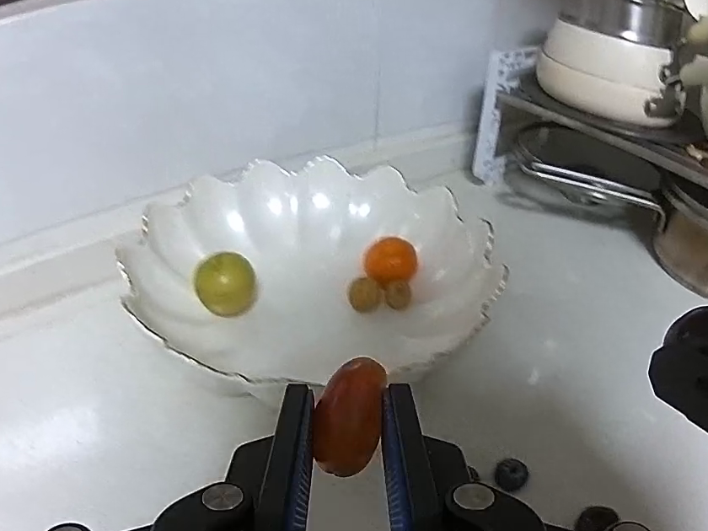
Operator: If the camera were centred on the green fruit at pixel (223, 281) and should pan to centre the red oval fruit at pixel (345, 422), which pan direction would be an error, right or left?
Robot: left
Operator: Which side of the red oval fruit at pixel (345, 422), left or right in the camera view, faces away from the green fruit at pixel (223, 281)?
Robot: right
